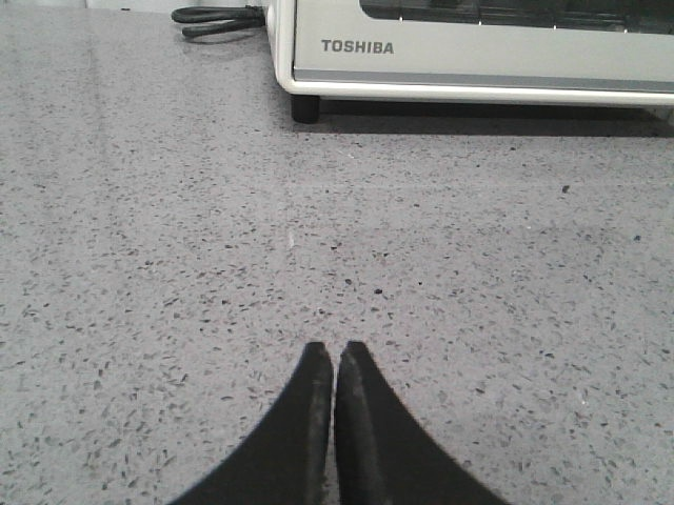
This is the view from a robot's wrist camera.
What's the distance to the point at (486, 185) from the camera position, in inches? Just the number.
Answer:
10.9
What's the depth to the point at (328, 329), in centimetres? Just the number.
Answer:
18.3
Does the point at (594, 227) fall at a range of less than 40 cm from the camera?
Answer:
yes
